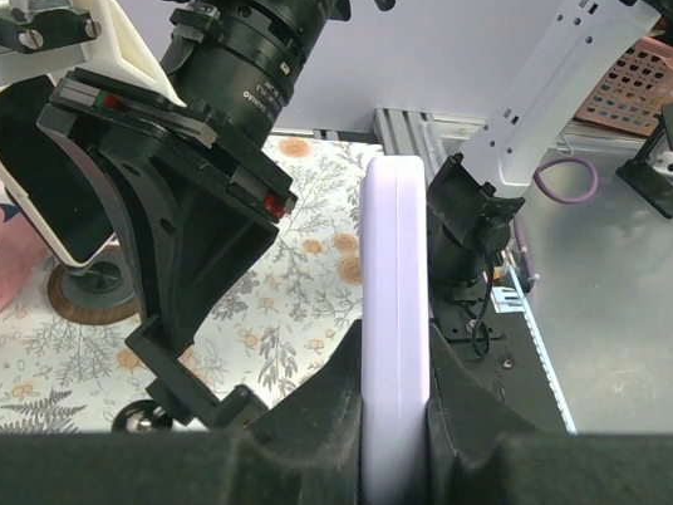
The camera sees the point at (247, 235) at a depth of 283 millimeters.
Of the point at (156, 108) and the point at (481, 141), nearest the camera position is the point at (156, 108).
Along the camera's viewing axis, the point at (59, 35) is 173 millimeters out.
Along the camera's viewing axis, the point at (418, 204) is 103 millimeters out.
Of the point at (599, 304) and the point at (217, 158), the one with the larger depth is the point at (599, 304).
